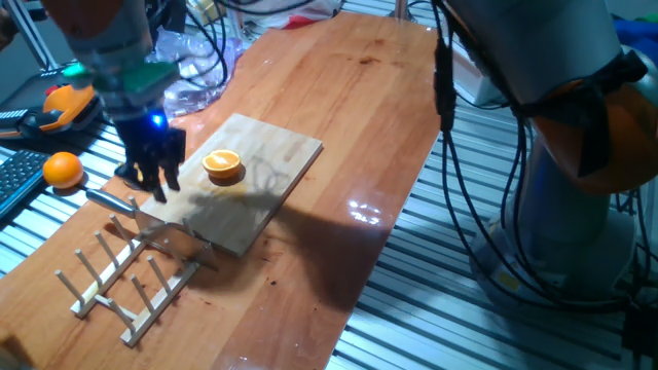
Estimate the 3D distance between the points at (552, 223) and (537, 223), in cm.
2.0
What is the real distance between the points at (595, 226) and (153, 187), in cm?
65.8
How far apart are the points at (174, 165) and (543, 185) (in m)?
0.57
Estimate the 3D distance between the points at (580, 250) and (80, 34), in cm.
70.9
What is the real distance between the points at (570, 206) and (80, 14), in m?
0.67
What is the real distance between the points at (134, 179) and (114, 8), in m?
0.25
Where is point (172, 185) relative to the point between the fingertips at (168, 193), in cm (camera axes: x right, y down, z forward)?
0.4, -1.4, 1.0
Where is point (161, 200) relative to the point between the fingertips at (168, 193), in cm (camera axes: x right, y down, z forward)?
-0.3, 1.2, -2.0
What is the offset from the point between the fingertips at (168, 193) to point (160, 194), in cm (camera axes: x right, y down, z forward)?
-0.1, 0.1, -3.1
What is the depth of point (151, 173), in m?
0.74
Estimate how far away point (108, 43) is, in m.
0.59
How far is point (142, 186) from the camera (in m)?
0.73
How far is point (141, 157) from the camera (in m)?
0.72
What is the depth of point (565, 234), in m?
0.65
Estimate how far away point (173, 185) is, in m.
0.81
